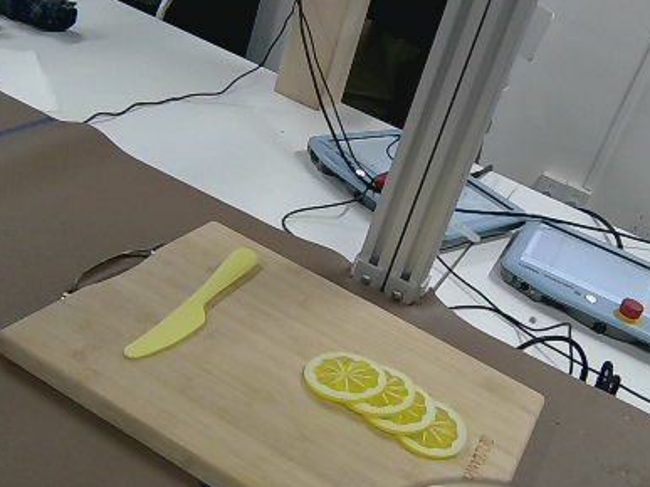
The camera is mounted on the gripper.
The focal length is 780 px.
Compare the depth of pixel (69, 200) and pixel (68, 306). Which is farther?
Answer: pixel (69, 200)
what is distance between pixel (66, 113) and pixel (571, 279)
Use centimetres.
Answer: 71.9 cm
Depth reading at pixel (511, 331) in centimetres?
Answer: 91.1 cm
